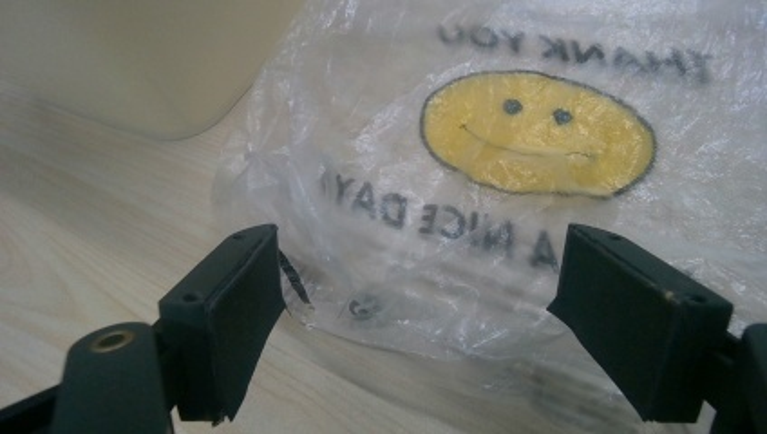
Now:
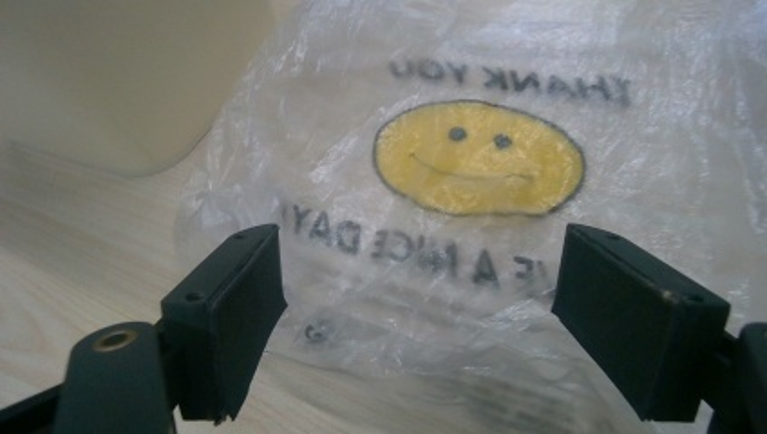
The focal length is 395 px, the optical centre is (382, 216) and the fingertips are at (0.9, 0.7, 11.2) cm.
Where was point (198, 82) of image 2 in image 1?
[242, 36]
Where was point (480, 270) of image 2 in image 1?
[539, 252]
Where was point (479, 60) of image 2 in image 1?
[540, 26]
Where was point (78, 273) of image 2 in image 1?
[108, 239]
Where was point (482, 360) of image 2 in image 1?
[548, 348]
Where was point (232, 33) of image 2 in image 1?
out of view
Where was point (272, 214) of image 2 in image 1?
[317, 181]
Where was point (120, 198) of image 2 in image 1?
[152, 162]
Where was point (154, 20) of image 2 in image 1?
out of view
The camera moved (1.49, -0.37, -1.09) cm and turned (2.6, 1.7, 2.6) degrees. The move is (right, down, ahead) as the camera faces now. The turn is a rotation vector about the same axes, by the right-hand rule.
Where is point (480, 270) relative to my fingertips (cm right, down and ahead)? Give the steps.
In image 1: (539, 252)
Lens distortion: small
With the camera's turn undone = (539, 252) rotated by (-2.6, -1.7, -2.6) degrees = (528, 263)
Parallax in x = 528 - 480 = 48 px
Pixels from centre = 528 - 382 = 146 px
Depth = (focal length × move right - pixels from centre × move ahead) / parallax = (395 × 1.49 - 146 × (-1.09)) / 48 = (588.55 - (-159.14)) / 48 = 747.69 / 48 = 15.6 cm
Right of the camera = (x - centre x) × depth / focal length = (480 - 382) × 15.6 / 395 = 3.9 cm
Down from the camera = (y - centre y) × depth / focal length = (270 - 216) × 15.6 / 395 = 2.1 cm
From the fingertips = (right, down, depth) - fingertips = (3.9, 2.1, 15.6) - (0.9, 0.7, 11.2) = (3.0, 1.4, 4.4) cm
Between the fingers? no
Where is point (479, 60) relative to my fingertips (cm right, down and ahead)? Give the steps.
In image 1: (540, 26)
Lens distortion: small
With the camera's turn undone = (540, 26) rotated by (-2.6, -1.7, -2.6) degrees = (515, 43)
Parallax in x = 515 - 479 = 36 px
Pixels from centre = 515 - 382 = 133 px
Depth = (focal length × move right - pixels from centre × move ahead) / parallax = (395 × 1.49 - 133 × (-1.09)) / 36 = (588.55 - (-144.97)) / 36 = 733.52 / 36 = 20.4 cm
Right of the camera = (x - centre x) × depth / focal length = (479 - 382) × 20.4 / 395 = 5.0 cm
Down from the camera = (y - centre y) × depth / focal length = (60 - 216) × 20.4 / 395 = -8.1 cm
From the fingertips = (right, down, depth) - fingertips = (5.0, -8.1, 20.4) - (0.9, 0.7, 11.2) = (4.1, -8.8, 9.2) cm
Between the fingers? no
